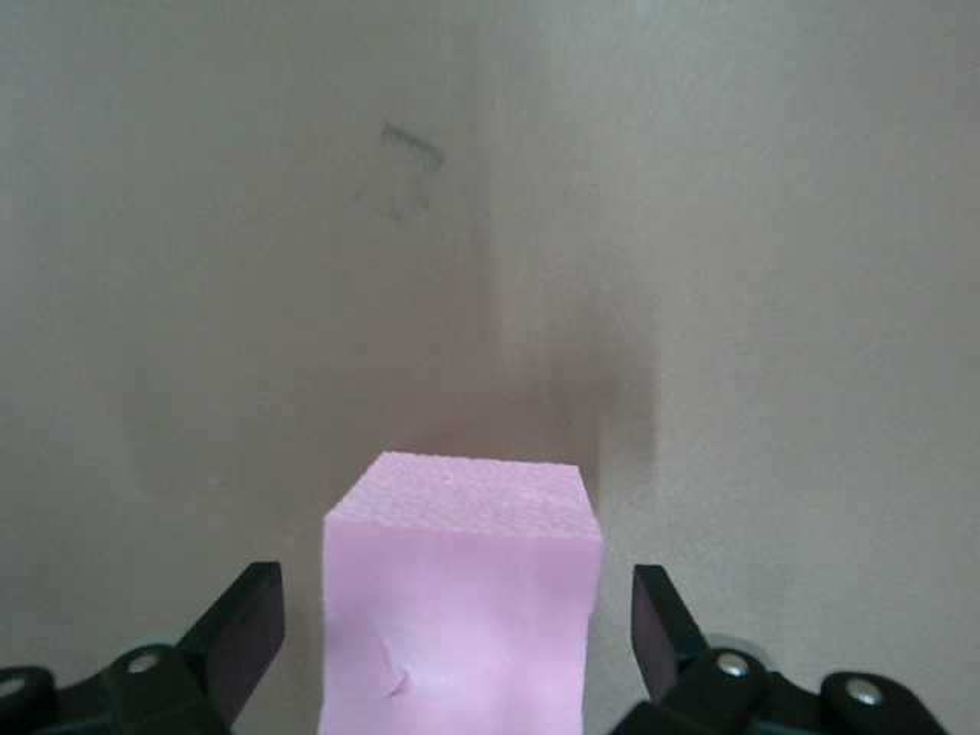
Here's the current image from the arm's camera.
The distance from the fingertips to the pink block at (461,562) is 5 cm.
